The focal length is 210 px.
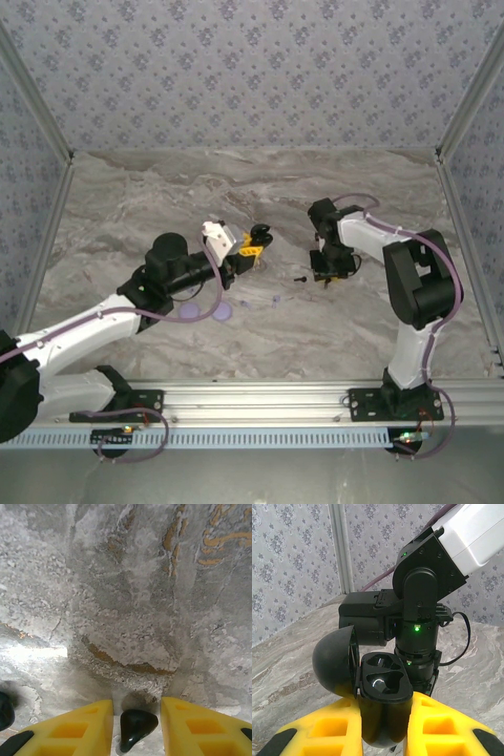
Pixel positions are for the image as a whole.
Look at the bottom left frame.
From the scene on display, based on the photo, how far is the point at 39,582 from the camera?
0.071 m

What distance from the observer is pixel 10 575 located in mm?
70

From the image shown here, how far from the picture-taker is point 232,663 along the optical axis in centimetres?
8.2

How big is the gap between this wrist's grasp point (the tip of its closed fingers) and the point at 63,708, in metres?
0.034

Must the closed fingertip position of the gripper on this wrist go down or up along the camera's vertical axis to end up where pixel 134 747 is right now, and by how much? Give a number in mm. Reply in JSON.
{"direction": "down", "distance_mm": 26}

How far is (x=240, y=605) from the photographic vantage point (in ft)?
0.235

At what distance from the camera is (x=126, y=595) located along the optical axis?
7.2cm

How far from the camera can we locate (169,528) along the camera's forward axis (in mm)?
62

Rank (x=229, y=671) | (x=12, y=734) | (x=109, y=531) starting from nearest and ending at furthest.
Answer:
(x=109, y=531)
(x=229, y=671)
(x=12, y=734)

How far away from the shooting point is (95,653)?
82 mm

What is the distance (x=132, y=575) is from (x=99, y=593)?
13 mm

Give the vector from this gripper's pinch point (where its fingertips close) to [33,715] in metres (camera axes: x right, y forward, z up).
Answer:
(-0.049, 0.005, -0.005)

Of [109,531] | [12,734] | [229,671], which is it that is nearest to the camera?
[109,531]

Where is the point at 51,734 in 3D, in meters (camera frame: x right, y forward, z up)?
(-0.023, 0.065, -0.033)

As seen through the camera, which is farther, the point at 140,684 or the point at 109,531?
the point at 140,684

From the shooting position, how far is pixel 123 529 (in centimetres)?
6.3

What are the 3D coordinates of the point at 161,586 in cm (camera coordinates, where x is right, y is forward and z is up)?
(1.2, 7.0, 1.5)

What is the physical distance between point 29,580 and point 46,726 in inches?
1.94

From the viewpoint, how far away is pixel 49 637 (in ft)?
0.263

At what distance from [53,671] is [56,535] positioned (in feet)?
0.172

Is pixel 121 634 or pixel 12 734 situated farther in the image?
pixel 12 734

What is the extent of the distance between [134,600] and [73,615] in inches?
0.90

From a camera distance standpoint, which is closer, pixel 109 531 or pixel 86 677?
pixel 109 531

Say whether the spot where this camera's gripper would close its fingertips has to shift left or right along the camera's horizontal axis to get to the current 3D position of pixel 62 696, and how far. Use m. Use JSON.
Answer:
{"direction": "left", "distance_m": 0.033}

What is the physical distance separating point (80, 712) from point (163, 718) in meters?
0.035

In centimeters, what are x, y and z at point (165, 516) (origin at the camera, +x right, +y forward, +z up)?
(1.2, 6.1, 3.4)
